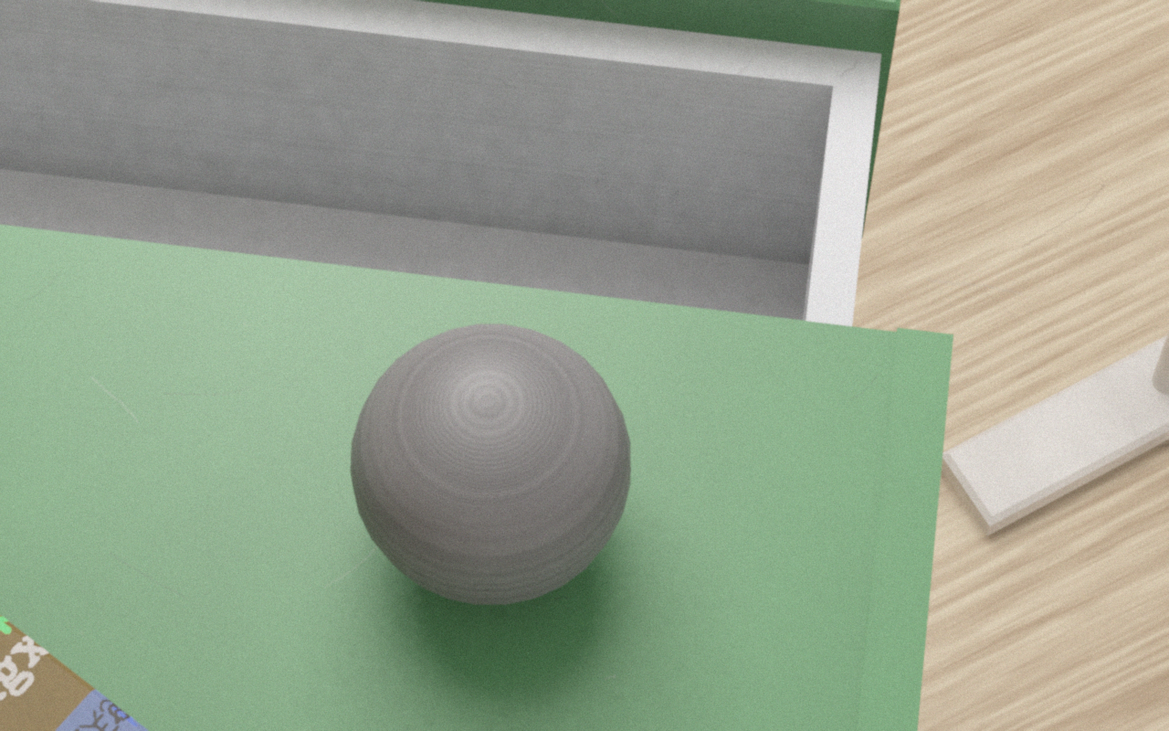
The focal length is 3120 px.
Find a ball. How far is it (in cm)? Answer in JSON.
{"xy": [490, 464], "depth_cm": 45.4}
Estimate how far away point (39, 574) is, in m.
0.490
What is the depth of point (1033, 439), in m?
1.032
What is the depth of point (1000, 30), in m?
1.120
